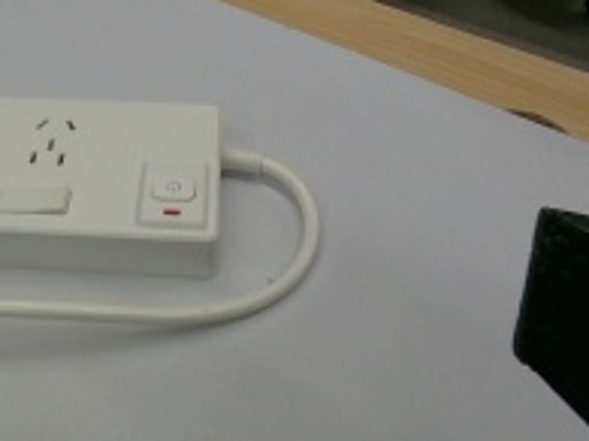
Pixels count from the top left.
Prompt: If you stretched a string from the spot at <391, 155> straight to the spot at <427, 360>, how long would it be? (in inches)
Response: 4.5in

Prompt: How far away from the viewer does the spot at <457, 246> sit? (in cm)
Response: 30.6cm

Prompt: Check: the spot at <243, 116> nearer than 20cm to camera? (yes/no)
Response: No

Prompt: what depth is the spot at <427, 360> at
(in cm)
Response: 26.4cm

